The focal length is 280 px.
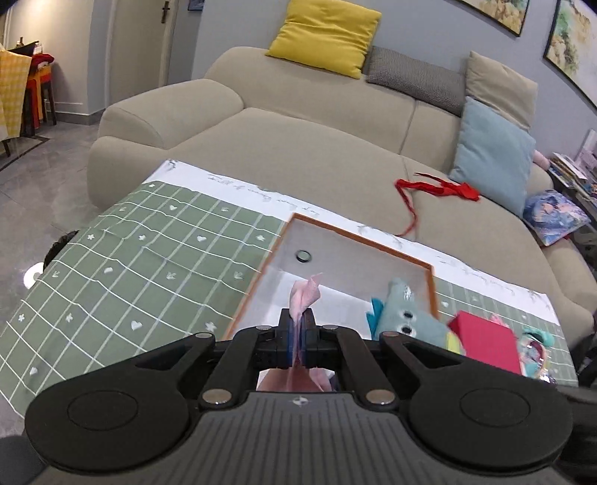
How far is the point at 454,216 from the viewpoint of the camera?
2.479ft

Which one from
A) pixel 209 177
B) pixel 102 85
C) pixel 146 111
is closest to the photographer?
pixel 209 177

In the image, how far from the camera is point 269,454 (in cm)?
4.2

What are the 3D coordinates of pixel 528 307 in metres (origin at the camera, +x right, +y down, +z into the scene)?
(0.612, 0.156, 0.543)

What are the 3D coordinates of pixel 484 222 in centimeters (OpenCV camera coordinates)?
(62.2, -9.0, 78.7)

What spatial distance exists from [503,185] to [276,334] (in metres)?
1.26

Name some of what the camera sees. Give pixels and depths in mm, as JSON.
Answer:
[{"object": "beige sofa", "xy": [299, 149], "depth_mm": 829}]

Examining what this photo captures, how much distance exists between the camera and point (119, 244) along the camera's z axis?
394 mm

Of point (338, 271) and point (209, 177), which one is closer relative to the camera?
point (338, 271)

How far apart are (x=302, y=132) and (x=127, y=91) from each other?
2.12m

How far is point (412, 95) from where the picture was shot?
1.04 metres

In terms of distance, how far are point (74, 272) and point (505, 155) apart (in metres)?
1.46

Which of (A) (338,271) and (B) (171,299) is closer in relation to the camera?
(B) (171,299)

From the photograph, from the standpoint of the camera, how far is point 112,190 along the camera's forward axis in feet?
2.33

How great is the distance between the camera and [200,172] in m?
0.61

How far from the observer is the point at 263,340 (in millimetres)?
101

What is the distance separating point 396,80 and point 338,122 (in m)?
0.34

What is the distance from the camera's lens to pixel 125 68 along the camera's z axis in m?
1.71
